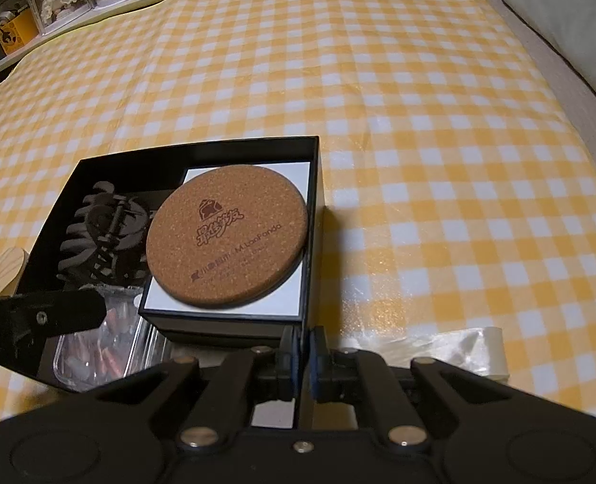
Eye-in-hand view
Which is farther out, pixel [411, 105] or pixel [119, 357]? pixel [411, 105]
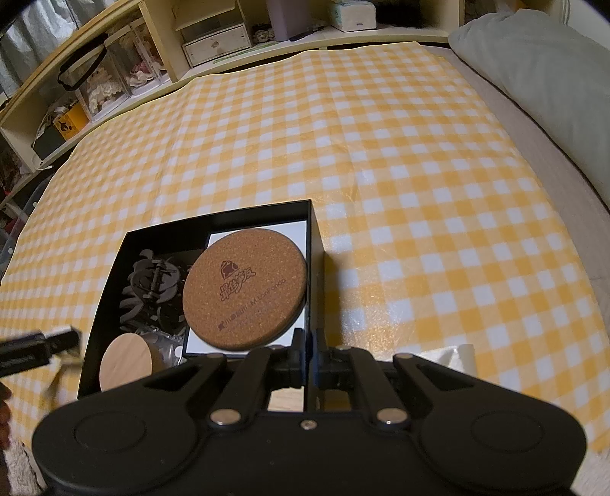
Which is farther out, pixel [475, 65] or pixel [382, 313]? pixel [475, 65]
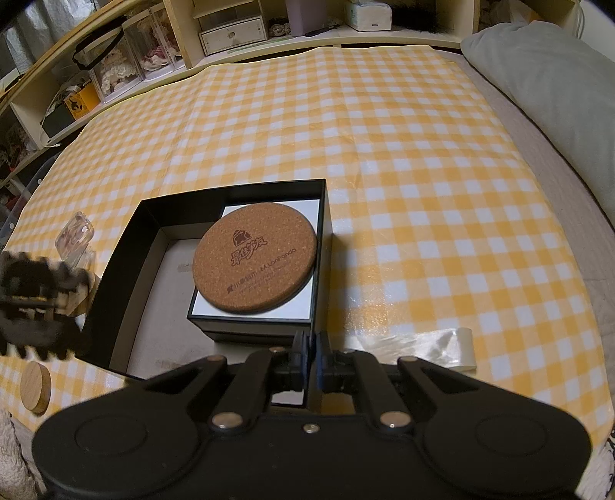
Which is farther out, pixel [251, 77] or pixel [379, 245]? pixel [251, 77]
